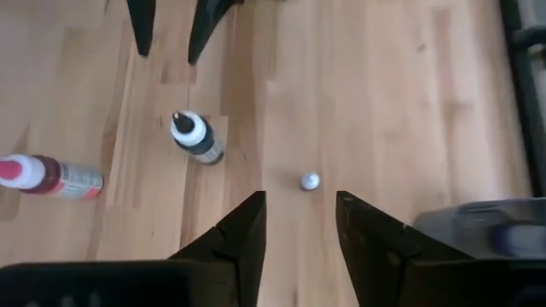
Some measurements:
Work out how far the point at x=272, y=116 is from the camera's viewpoint. Answer in mm.
336
Where along the depth axis is the point at x=218, y=102, counting from the camera in mm?
338
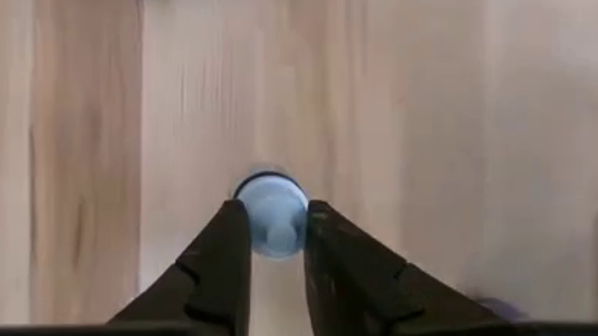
Work out how far the point at x=481, y=93 is from the camera's viewpoint. Answer in mm.
202
Where along the depth axis is the point at x=443, y=274, counting from the camera in mm?
204
